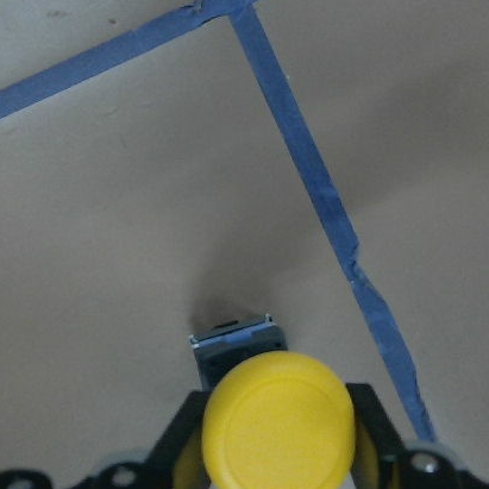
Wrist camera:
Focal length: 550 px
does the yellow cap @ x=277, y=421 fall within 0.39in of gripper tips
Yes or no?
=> no
